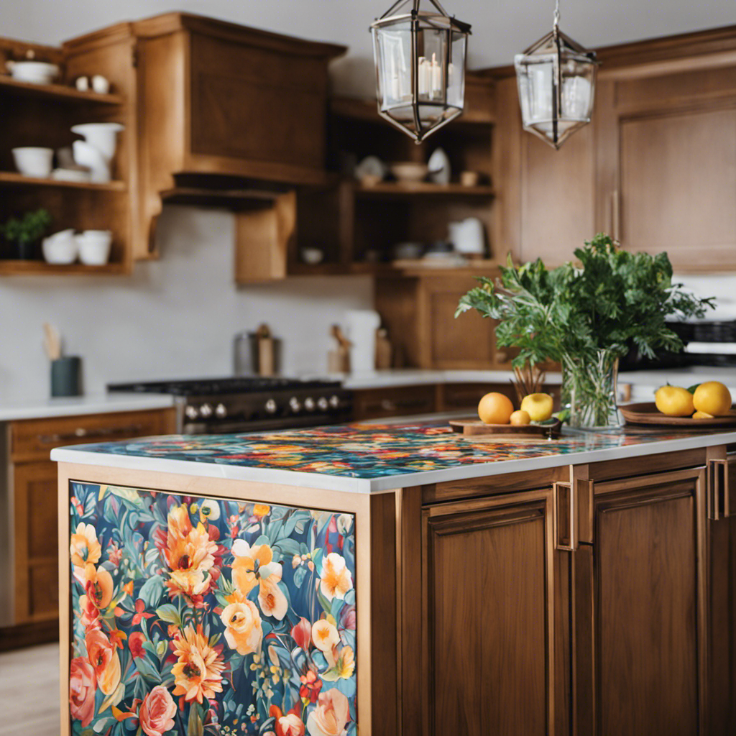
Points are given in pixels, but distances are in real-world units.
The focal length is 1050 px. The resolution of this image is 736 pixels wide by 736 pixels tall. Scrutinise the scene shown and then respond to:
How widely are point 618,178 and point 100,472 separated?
3578 mm

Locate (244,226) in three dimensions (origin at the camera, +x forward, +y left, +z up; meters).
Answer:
(5.23, 0.61, 0.71)

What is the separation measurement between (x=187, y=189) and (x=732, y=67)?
2552 mm

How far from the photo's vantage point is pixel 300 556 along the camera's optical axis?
1952 millimetres

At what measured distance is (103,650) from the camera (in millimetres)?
2285

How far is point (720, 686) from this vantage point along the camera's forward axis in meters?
2.69

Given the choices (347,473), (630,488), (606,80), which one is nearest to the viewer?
(347,473)

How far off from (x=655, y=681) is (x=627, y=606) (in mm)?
227

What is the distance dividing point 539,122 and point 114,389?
251 cm

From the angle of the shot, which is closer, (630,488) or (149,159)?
(630,488)

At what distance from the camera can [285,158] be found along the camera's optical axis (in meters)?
4.83

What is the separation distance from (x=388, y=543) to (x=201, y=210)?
352 centimetres

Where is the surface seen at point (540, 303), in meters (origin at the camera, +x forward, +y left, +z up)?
(2.64, -0.43, 0.16)

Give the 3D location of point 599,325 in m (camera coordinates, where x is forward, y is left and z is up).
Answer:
(2.66, -0.59, 0.11)

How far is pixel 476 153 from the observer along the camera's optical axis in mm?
5836

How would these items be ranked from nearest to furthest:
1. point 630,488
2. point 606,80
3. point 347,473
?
point 347,473
point 630,488
point 606,80

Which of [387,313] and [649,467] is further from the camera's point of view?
[387,313]

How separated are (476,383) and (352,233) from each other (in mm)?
1006

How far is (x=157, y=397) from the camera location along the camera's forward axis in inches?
168

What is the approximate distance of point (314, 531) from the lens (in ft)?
6.34

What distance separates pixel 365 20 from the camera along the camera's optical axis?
18.1ft

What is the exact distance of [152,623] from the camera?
2205 mm

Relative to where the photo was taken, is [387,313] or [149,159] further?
[387,313]
